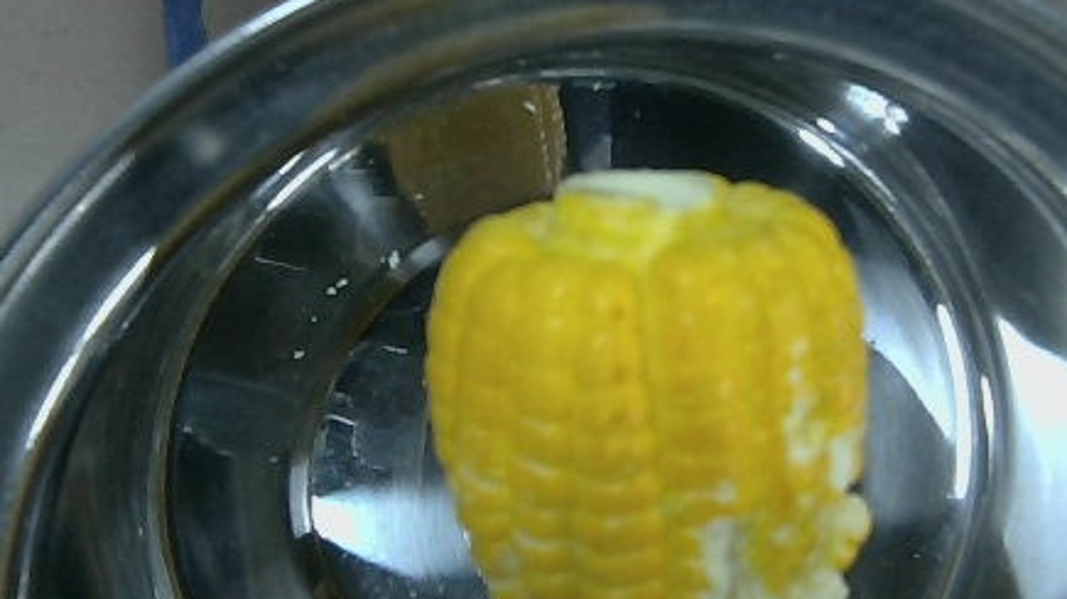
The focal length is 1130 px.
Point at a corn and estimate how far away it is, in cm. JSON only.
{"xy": [643, 369], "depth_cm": 12.2}
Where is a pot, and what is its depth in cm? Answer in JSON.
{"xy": [165, 536], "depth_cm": 23.5}
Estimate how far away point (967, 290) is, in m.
0.240
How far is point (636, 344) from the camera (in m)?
0.123
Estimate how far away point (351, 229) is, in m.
0.233
